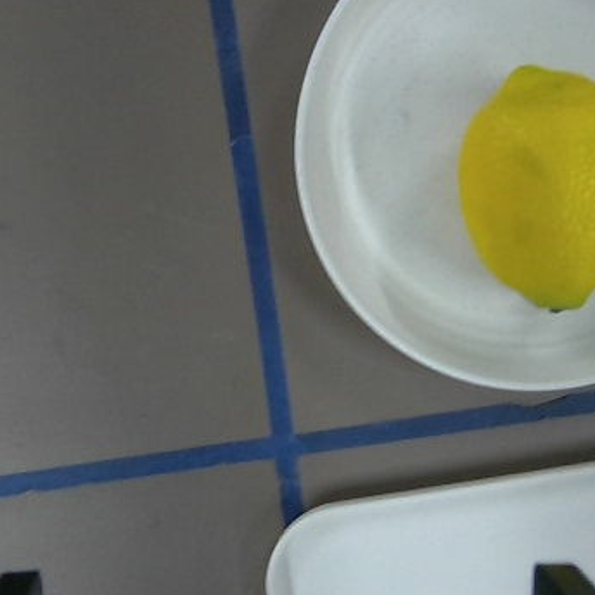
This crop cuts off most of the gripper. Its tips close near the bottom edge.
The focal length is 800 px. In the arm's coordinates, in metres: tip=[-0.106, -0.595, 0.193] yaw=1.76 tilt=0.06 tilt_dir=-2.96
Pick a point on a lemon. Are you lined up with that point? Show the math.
Lemon: pixel (552, 170)
Going straight down, the gripper lands at: (254, 409)
Gap right in the image ≈ 0.104 m
Gap up in the image ≈ 0.095 m
Image right, in the arm's axes = (cos(yaw), sin(yaw)) = (cos(1.76), sin(1.76)) = (-0.188, 0.982)
Image up, in the arm's axes = (-sin(yaw), cos(yaw)) = (-0.982, -0.188)
Move = gap right × image right + gap up × image up = 0.104 × (-0.188, 0.982) + 0.095 × (-0.982, -0.188) = (-0.113, 0.084) m
Goal = tip + move = (-0.106, -0.595) + (-0.113, 0.084) = (-0.219, -0.511) m
Distance to move = √((-0.113)² + 0.084²) = 0.141 m
Lined up (within 0.02 m)? 0.141 ≥ 0.02, so no
